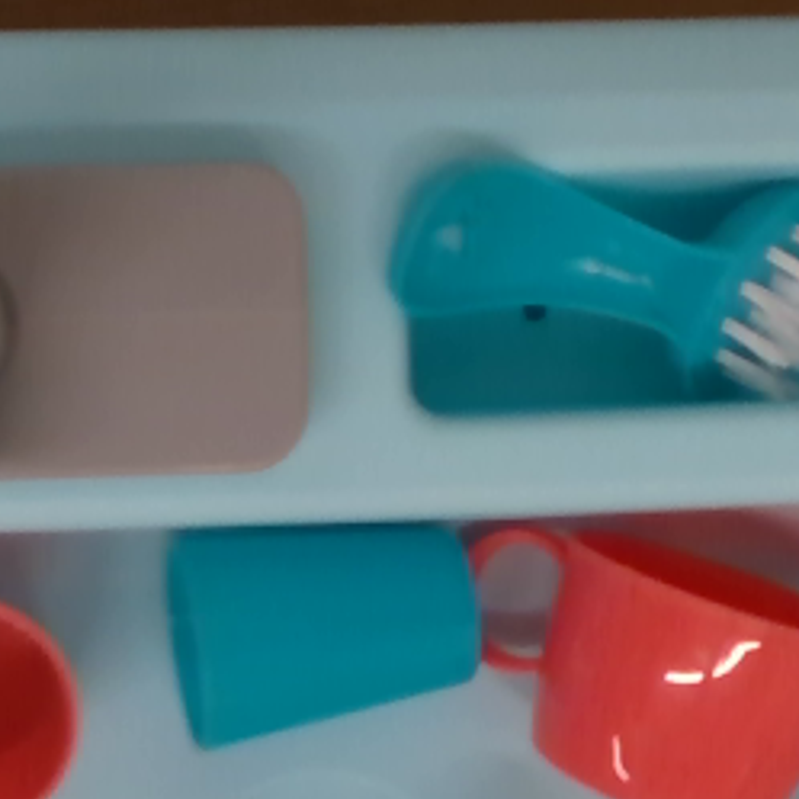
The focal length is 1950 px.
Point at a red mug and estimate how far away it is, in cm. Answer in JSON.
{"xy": [701, 681], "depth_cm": 34.2}
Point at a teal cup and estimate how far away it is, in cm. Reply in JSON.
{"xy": [300, 624], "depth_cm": 35.3}
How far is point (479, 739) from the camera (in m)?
0.391
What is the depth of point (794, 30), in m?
0.327
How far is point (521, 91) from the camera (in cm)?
32.1
